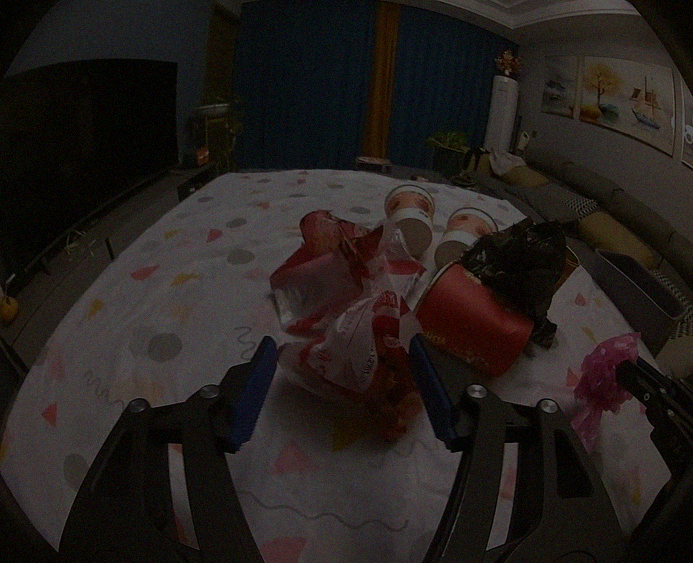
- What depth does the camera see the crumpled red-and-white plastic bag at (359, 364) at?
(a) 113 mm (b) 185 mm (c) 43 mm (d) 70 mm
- a
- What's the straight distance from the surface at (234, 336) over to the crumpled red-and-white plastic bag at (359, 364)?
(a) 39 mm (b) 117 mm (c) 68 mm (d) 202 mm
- b
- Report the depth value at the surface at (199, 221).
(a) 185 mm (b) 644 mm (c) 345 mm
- c
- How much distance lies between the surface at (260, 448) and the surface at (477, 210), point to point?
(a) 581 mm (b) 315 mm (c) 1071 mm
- b
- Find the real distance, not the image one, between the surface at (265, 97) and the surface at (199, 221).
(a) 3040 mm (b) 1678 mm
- a
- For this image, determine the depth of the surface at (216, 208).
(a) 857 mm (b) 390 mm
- b
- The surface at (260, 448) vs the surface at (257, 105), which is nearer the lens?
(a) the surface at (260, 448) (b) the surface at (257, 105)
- a
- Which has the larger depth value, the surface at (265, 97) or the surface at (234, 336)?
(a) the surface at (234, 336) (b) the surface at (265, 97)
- b
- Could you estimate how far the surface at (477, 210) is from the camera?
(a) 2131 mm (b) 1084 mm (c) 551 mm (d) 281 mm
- d
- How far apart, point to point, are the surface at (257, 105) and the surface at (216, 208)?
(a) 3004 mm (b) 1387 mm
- a
